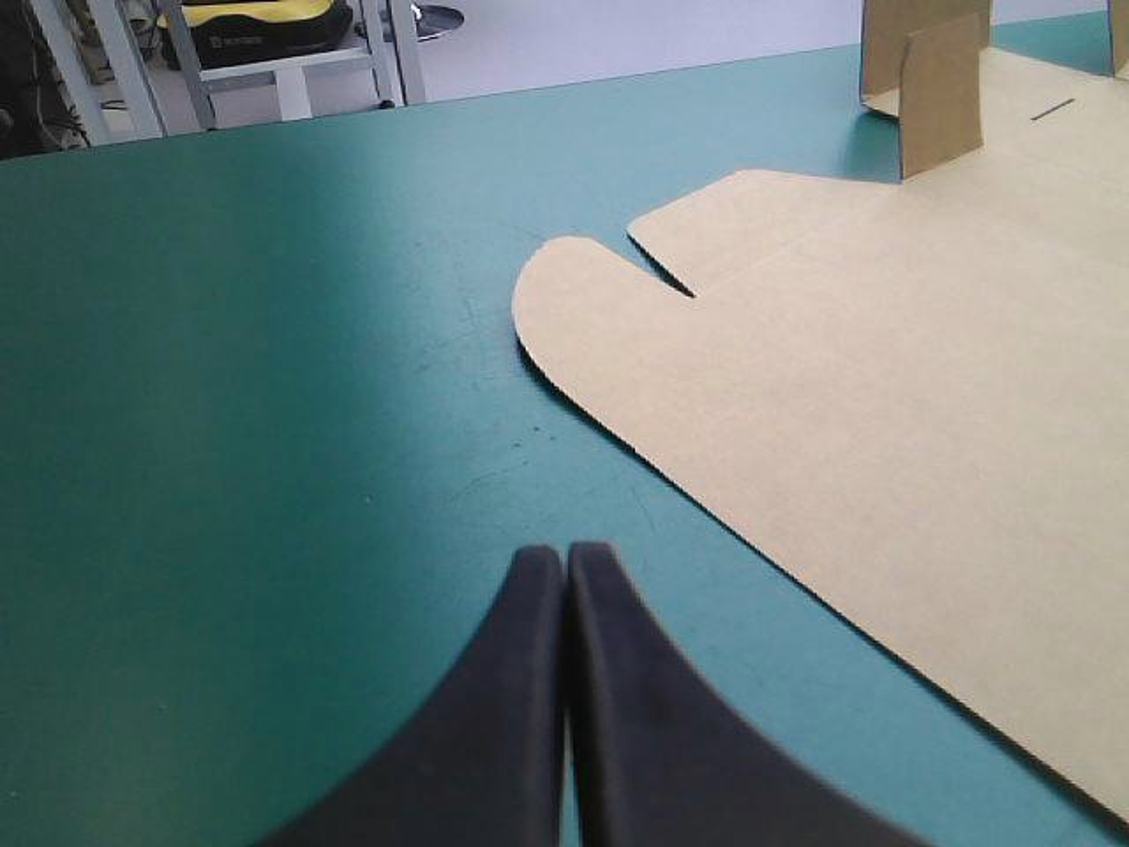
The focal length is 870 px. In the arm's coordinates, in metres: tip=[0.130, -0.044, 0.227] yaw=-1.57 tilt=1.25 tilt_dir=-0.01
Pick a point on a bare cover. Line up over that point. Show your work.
Bare cover: at (741, 371)
Where the gripper would land: below the image
Error right in the image: about 0.091 m
Error up in the image: about 0.255 m
Image right, in the arm's axes = (cos(yaw), sin(yaw)) = (cos(-1.57), sin(-1.57)) = (0.001, -1.000)
Image up, in the arm's axes = (-sin(yaw), cos(yaw)) = (1.000, 0.001)
Move = error right * image right + error up * image up = 0.091 * (0.001, -1.000) + 0.255 * (1.000, 0.001) = (0.255, -0.091) m
Target = tip + move = (0.130, -0.044) + (0.255, -0.091) = (0.385, -0.135) m
Length of the move = sqrt(0.255^2 + (-0.091)^2) = 0.271 m
Lined up already (within 0.02 m)? 0.271 >= 0.02, so no
